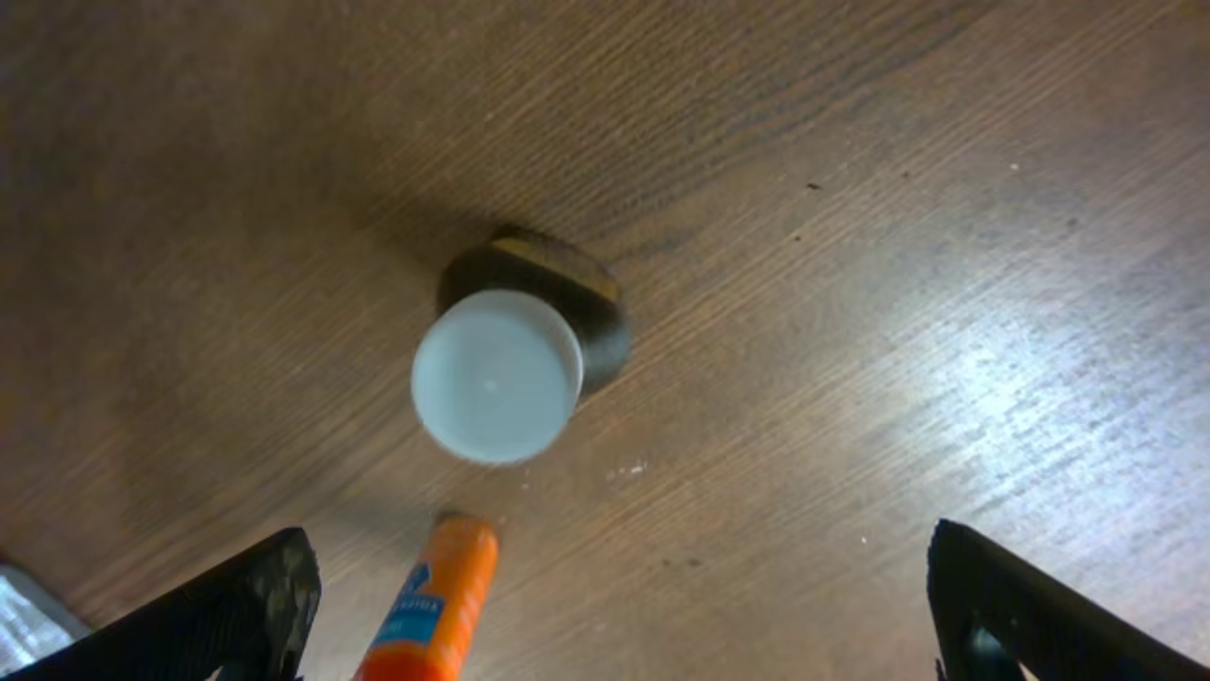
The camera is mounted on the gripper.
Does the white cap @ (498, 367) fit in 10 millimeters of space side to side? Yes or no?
no

